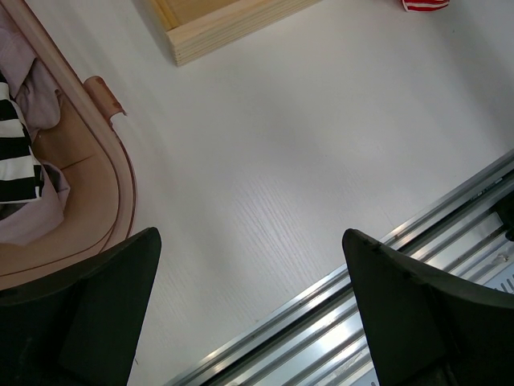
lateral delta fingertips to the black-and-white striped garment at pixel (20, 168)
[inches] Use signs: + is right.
-8.1
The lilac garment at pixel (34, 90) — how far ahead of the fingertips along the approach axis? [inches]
7.8
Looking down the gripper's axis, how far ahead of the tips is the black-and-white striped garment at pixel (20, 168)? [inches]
4.3
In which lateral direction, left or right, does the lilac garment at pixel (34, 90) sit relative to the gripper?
left
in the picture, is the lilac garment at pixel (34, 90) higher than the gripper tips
yes
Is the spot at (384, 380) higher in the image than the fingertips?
no
